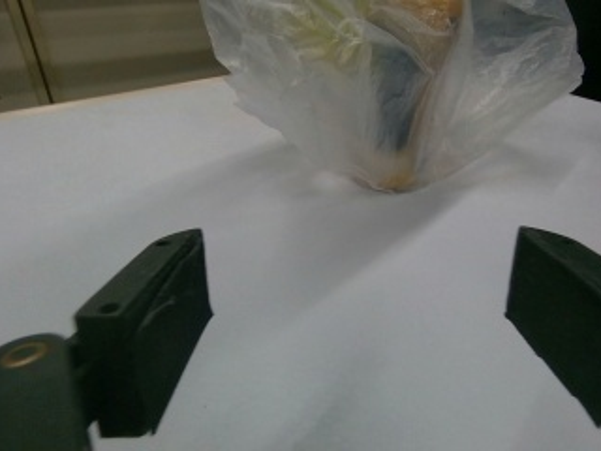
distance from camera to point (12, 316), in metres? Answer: ~0.192 m.
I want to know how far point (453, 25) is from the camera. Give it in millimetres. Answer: ~242 mm.
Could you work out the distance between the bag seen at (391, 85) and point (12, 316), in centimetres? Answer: ~22.3 cm.
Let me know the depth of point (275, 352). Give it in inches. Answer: ~7.2 in.
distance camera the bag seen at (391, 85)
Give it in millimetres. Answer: ~228 mm.
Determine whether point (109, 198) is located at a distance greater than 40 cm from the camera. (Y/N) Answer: N.
